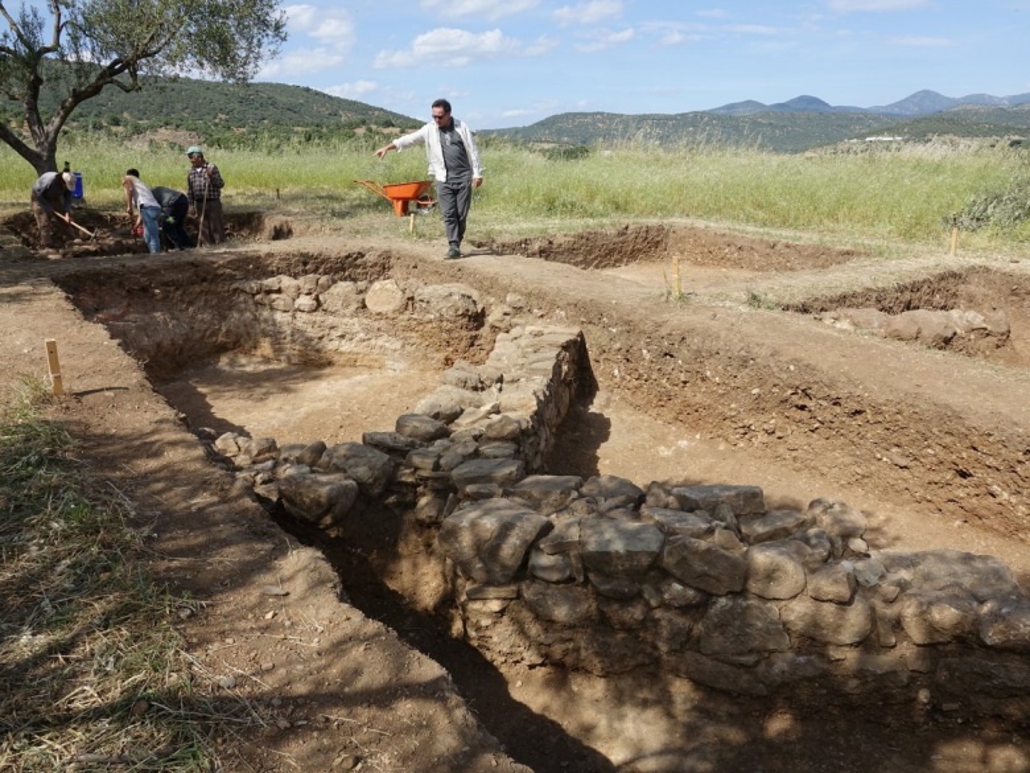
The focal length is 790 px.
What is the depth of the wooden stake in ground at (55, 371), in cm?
447.1
